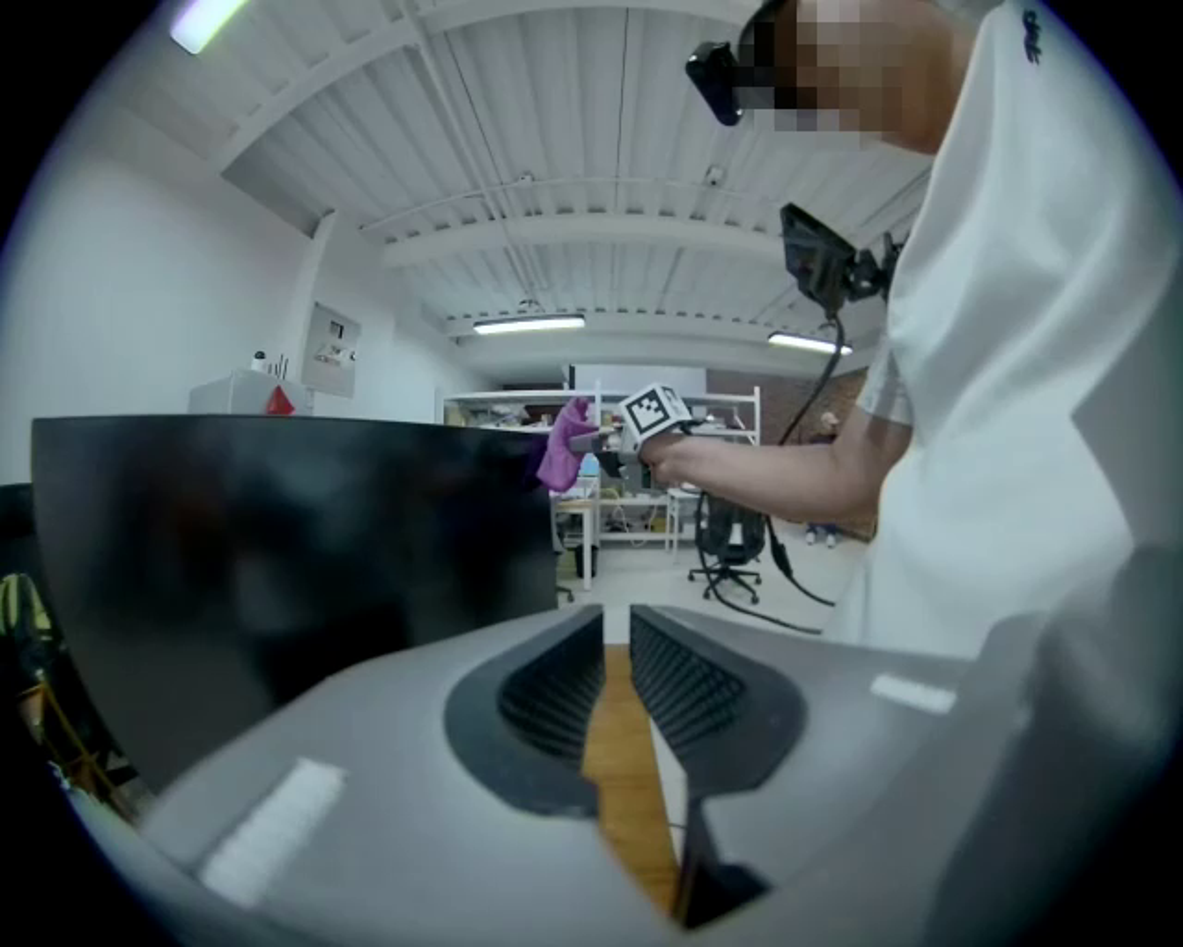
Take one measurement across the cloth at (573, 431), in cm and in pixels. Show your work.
True size ≈ 17.0 cm
Edge pixels: (549, 487), (587, 400)
Size in the image = sqrt((587 - 549)^2 + (487 - 400)^2) = 95 px
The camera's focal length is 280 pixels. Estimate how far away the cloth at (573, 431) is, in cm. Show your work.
Depth = focal length * true size / size in the image = 280 * 17.0 / 95 = 50.1 cm
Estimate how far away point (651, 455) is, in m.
0.412
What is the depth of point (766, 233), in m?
1.435
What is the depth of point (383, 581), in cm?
21.7
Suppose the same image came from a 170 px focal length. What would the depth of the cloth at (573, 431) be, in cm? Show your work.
Depth = focal length * true size / size in the image = 170 * 17.0 / 95 = 30.4 cm
